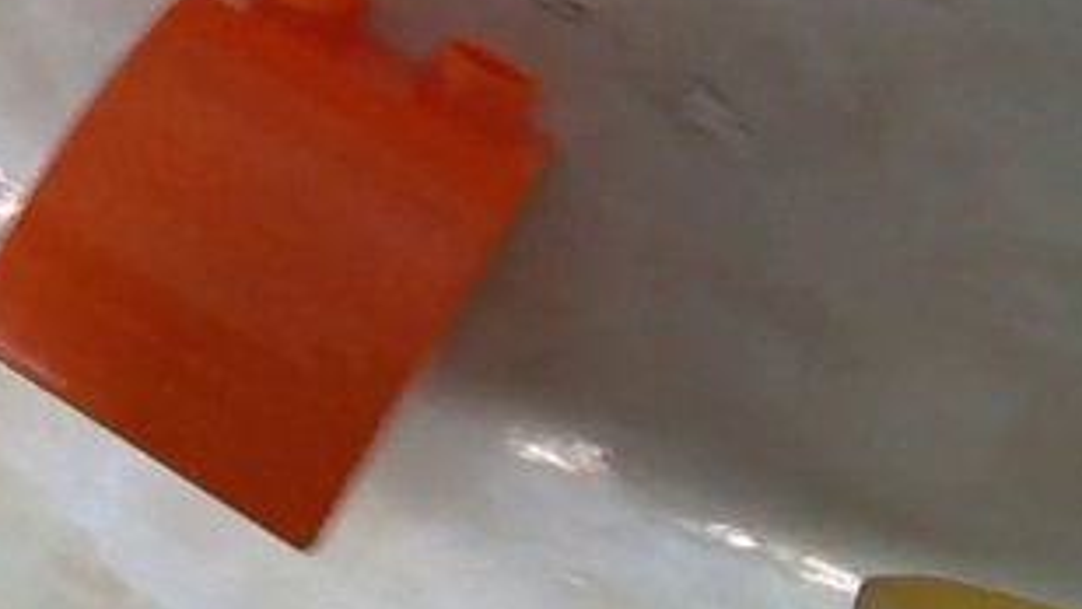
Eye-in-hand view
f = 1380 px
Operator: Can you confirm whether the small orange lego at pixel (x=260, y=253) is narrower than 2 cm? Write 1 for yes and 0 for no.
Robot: 0
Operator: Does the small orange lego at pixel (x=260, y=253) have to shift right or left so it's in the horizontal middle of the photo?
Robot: right
